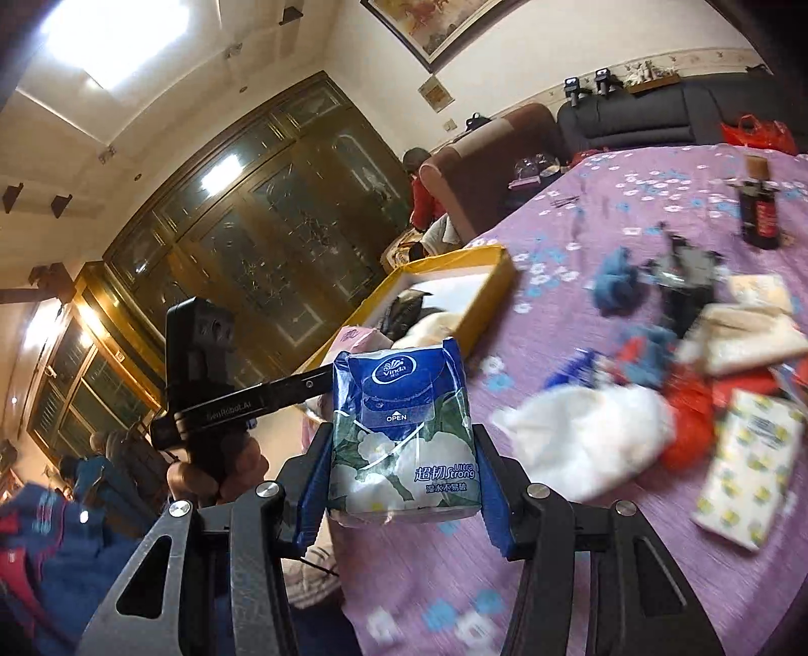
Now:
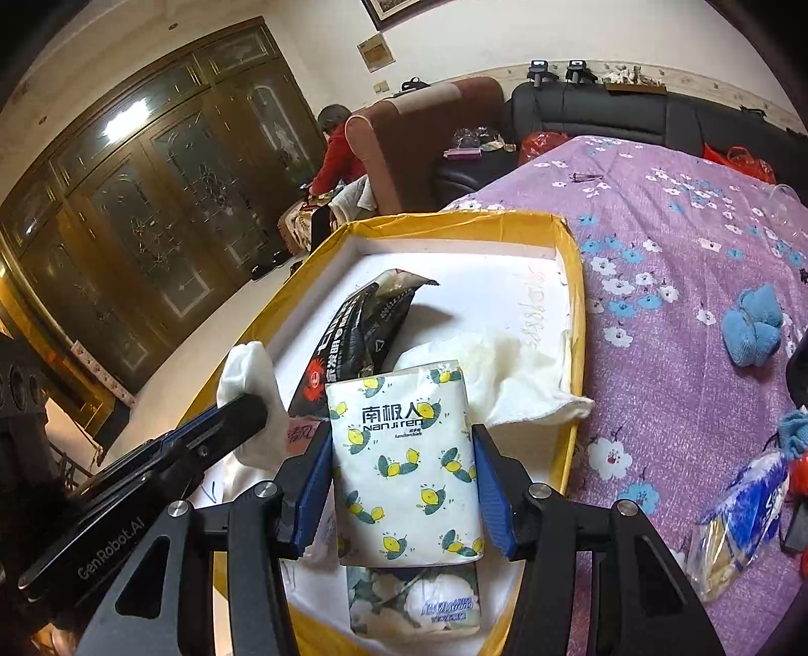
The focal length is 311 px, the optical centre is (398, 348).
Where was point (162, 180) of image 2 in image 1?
[267, 226]
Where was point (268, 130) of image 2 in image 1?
[358, 175]
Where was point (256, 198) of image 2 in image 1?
[358, 237]
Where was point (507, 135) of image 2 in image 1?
[563, 158]
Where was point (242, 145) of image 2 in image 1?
[336, 191]
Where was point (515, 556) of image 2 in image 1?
on the gripper
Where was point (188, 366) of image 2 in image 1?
hidden
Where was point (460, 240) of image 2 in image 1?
[458, 269]
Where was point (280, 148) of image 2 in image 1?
[372, 190]
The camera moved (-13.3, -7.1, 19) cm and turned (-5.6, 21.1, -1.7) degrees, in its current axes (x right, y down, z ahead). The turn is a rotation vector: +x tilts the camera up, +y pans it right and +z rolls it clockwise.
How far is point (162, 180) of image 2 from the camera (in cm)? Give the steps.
Match in image 1: (267, 226)
Lens distortion: too large to triangulate
Estimated depth ≈ 182.5 cm
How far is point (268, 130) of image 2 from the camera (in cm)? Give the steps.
Match in image 1: (358, 175)
Lens distortion: too large to triangulate
Estimated depth ≈ 227.7 cm
